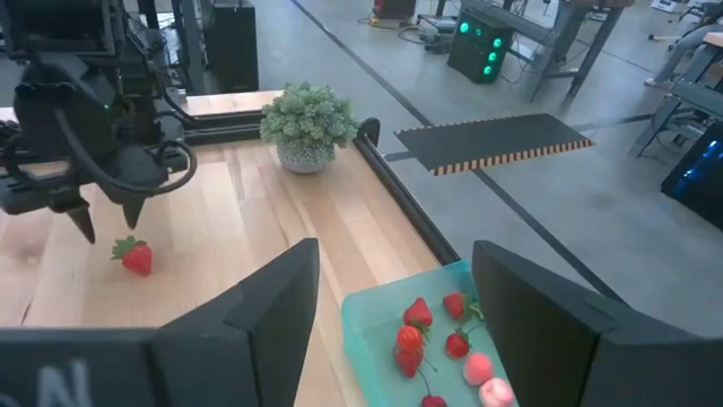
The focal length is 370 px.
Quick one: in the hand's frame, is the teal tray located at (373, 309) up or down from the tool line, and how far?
Go 20.0 cm down.
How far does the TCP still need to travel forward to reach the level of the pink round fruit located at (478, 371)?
Close to 19.9 cm.
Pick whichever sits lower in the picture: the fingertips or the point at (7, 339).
In the picture, the point at (7, 339) appears lower than the fingertips.
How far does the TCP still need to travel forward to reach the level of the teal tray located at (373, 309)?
Close to 24.6 cm.
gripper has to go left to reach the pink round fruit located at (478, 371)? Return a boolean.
false
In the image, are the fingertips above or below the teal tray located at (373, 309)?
The fingertips appear above the teal tray located at (373, 309) in the image.
